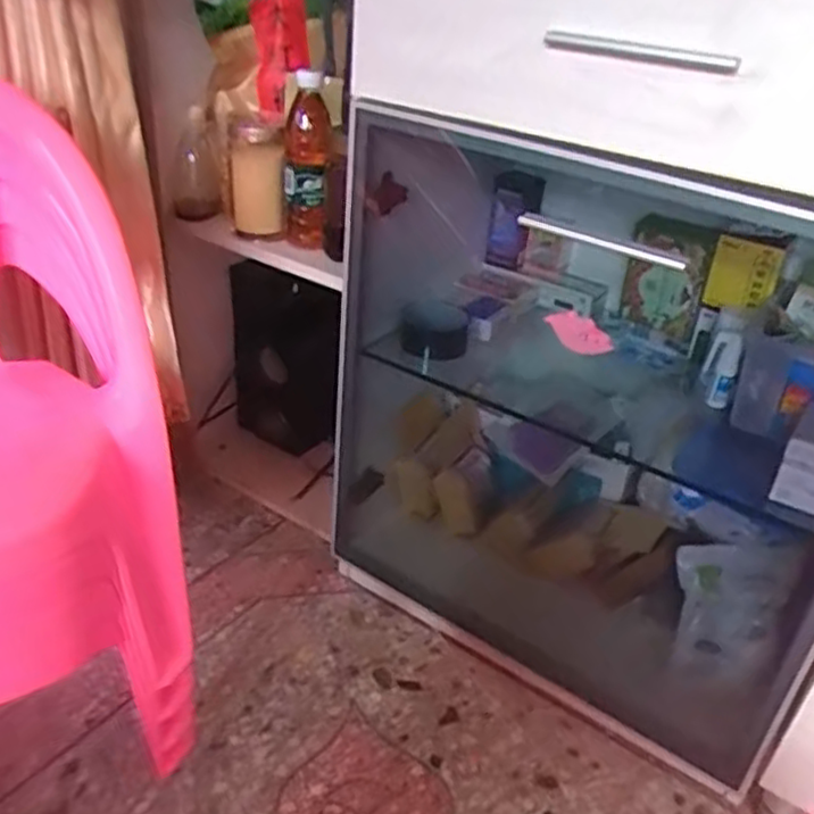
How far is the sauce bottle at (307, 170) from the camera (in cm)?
99.1
